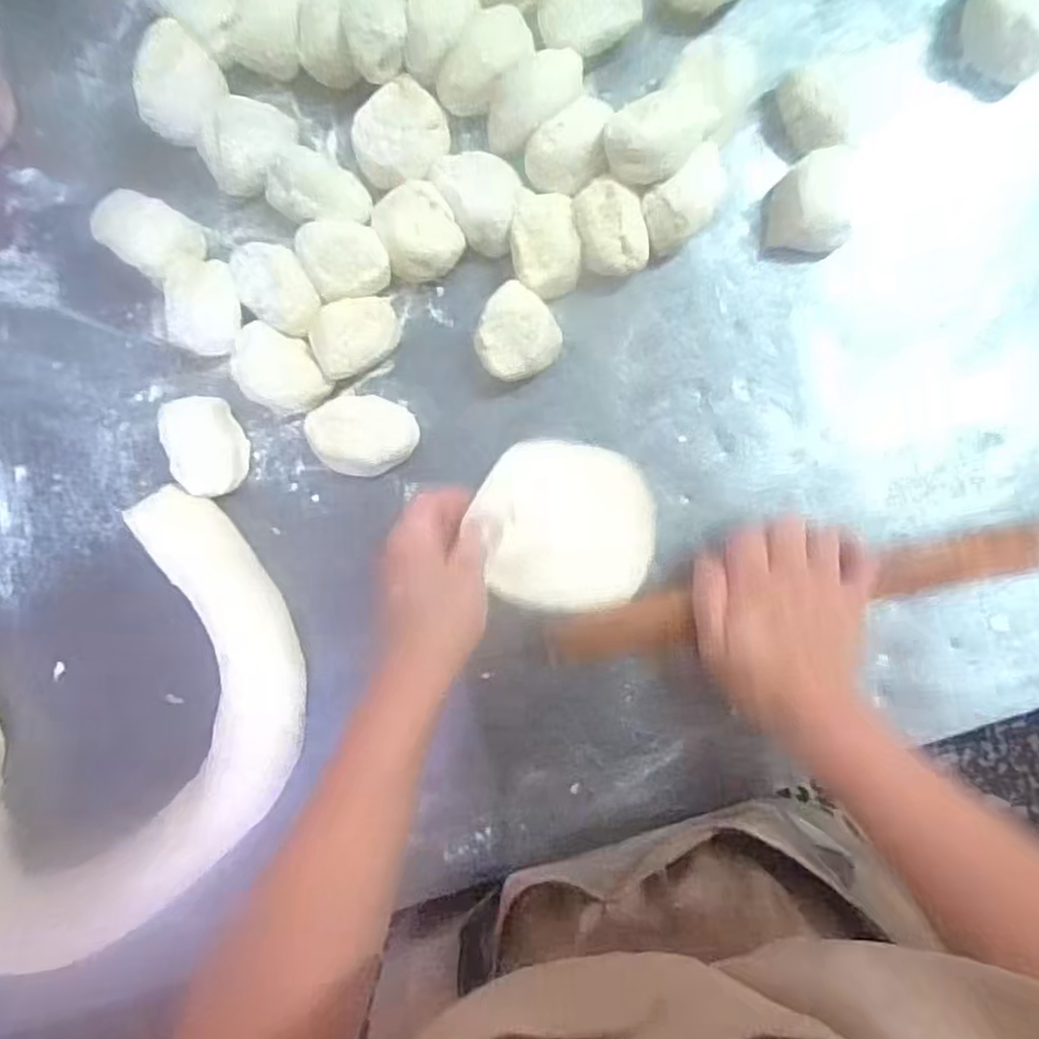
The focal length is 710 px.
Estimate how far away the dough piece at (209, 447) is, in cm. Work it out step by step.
Edge pixels: (203, 396), (203, 497)
Real size: about 6.3 cm
Size in pixels = 497 - 396 = 101 px
Distance from the camera = focal length * real size / size in pixels = 710 * 6.3 / 101 = 44.3 cm
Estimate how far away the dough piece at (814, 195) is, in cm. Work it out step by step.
Edge pixels: (816, 149), (815, 259)
Real size: about 6.4 cm
Size in pixels = sqrt((816 - 815)^2 + (259 - 149)^2) = 110 px
Distance from the camera = focal length * real size / size in pixels = 710 * 6.4 / 110 = 41.3 cm
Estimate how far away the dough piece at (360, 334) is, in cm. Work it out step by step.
Edge pixels: (307, 337), (400, 337)
Real size: about 5.6 cm
Size in pixels = 400 - 307 = 93 px
Distance from the camera = focal length * real size / size in pixels = 710 * 5.6 / 93 = 42.8 cm
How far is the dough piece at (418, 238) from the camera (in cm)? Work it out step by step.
Edge pixels: (399, 184), (440, 278)
Real size: about 6.2 cm
Size in pixels = sqrt((440 - 399)^2 + (278 - 184)^2) = 103 px
Distance from the camera = focal length * real size / size in pixels = 710 * 6.2 / 103 = 42.7 cm
